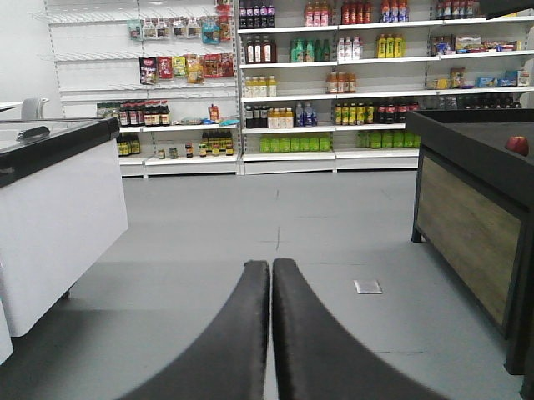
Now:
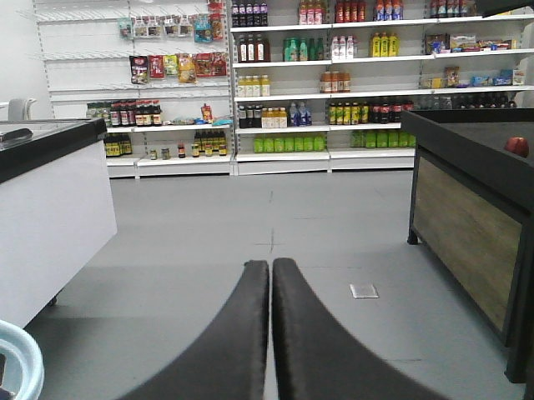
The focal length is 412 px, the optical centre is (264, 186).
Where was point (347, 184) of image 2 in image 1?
[352, 184]
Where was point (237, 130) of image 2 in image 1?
[244, 130]
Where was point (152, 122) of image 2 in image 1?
[160, 122]
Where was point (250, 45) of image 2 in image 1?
[257, 46]
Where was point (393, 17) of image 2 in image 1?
[399, 19]
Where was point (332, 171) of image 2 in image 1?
[337, 171]
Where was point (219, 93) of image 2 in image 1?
[226, 94]
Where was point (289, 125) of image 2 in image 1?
[295, 125]
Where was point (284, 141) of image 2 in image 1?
[290, 141]
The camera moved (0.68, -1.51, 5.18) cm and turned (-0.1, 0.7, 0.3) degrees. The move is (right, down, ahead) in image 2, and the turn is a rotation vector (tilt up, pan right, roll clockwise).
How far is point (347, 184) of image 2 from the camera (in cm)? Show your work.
Same point in image 1: (352, 184)
Lens distortion: small
With the camera's turn undone = (352, 184) rotated by (0.1, -0.7, -0.3) degrees = (347, 183)
Disparity in y = 183 - 184 = -1 px, too small to triangulate
Depth ≈ 356.3 cm
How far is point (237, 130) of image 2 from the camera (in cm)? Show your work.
Same point in image 1: (244, 130)
Lens distortion: small
With the camera's turn undone = (244, 130) rotated by (0.1, -0.7, -0.3) degrees = (239, 129)
Disparity in x = 239 - 237 = 2 px, too small to triangulate
Depth ≈ 397.8 cm
